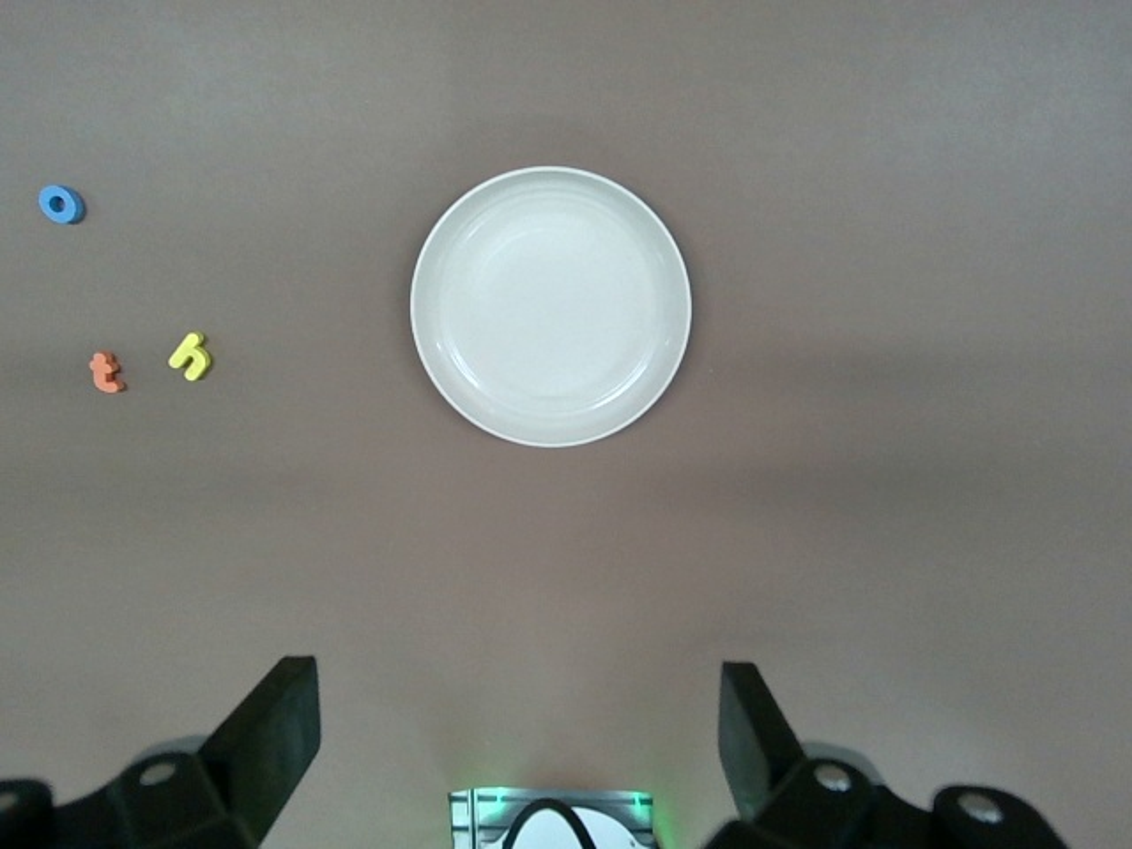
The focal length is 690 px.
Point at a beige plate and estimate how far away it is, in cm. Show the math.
Position in the image: (549, 306)
Endpoints: (409, 306), (692, 306)
Size in the image = 692 - 409 = 283 px
True size ≈ 20.1 cm
Depth = focal length × true size / size in the image = 690 × 20.1 / 283 = 49.0 cm
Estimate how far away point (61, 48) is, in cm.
45.4
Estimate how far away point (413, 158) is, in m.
0.475
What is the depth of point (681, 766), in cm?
65.0
